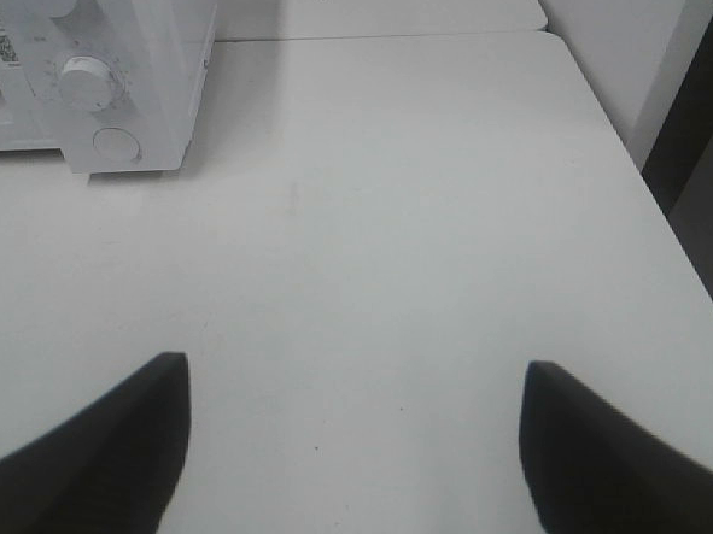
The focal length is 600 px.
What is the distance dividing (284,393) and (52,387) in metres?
0.151

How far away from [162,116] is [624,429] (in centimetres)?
45.1

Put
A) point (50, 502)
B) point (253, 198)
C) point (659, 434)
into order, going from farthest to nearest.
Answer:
point (253, 198)
point (659, 434)
point (50, 502)

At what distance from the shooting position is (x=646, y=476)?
0.266 ft

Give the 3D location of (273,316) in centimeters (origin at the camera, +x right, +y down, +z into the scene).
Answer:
(-5.9, 3.5, 42.8)

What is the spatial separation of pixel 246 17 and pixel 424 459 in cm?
56.8

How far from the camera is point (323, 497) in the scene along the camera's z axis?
34.5cm

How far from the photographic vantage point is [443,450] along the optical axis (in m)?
0.359

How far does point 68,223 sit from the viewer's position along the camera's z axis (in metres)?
0.497

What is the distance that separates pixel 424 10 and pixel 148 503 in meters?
0.712

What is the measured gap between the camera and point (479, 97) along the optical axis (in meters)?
0.595

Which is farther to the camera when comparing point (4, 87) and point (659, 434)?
point (4, 87)

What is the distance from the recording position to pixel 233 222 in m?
0.491

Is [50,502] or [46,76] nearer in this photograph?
[50,502]

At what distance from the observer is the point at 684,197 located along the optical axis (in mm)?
1100

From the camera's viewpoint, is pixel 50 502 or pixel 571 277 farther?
pixel 571 277

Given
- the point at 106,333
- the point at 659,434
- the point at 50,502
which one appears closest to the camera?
the point at 50,502

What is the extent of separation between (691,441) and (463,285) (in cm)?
16.8

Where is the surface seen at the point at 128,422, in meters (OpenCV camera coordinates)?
(-0.033, 0.022, 0.089)

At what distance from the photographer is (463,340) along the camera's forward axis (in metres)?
0.409

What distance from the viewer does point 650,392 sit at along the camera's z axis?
38.0cm

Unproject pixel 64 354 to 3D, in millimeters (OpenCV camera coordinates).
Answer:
(-196, 59, 414)

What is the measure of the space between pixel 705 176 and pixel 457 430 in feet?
2.958
